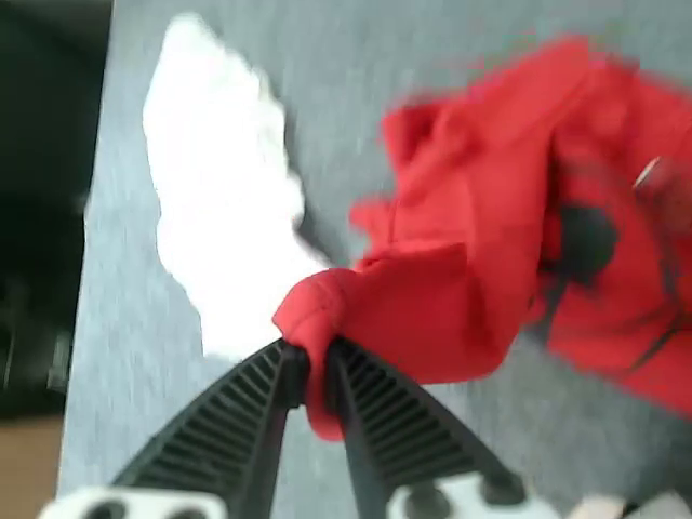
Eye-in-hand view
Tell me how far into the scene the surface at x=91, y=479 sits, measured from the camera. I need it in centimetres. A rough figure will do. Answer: It's 41 centimetres away.
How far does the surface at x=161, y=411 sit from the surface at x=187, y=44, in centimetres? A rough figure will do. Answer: Best guess: 30 centimetres.
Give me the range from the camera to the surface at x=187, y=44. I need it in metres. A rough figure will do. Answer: The surface at x=187, y=44 sits about 0.42 metres away.
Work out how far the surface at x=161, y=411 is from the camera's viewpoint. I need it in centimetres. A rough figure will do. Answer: 38 centimetres.
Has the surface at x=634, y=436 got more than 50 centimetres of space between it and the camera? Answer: no
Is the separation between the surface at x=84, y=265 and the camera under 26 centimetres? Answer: no
